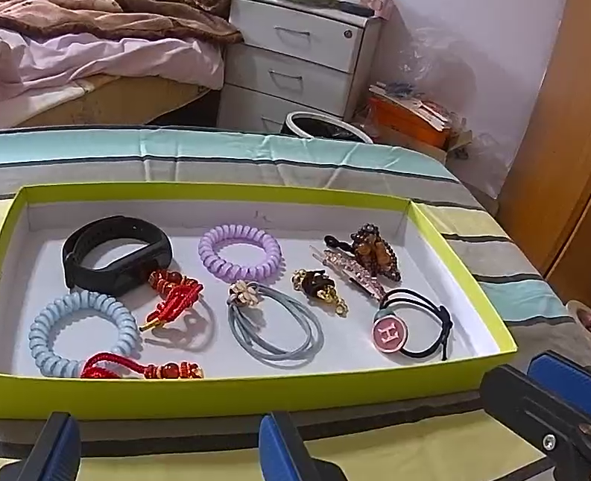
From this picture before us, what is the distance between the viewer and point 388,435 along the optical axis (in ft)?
0.691

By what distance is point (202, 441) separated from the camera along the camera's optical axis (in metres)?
0.182

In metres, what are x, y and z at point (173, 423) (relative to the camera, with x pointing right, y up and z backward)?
(-0.051, -0.080, -0.183)

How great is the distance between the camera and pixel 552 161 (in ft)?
3.701

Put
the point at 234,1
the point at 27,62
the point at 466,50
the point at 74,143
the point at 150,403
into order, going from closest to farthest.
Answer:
1. the point at 150,403
2. the point at 74,143
3. the point at 27,62
4. the point at 234,1
5. the point at 466,50

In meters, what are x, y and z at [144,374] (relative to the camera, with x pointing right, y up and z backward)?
(-0.068, -0.061, -0.193)

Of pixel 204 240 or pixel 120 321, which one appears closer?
pixel 120 321

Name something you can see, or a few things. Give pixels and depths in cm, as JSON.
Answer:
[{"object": "small gold-and-black charm", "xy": [320, 291], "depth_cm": 26.7}, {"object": "brown hair clip", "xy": [373, 252], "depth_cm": 30.3}, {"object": "pink disc", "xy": [387, 335], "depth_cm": 25.2}]

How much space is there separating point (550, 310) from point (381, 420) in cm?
21.8

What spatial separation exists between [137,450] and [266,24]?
1.276 metres

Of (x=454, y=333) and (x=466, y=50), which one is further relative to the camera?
(x=466, y=50)

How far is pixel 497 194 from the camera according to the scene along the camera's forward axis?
1.695 m

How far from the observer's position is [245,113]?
4.585ft

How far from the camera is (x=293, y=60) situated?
1267 mm

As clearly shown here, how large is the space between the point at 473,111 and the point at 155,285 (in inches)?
64.18

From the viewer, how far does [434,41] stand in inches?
59.57

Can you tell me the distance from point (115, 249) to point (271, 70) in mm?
1155

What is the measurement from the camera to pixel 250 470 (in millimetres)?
177
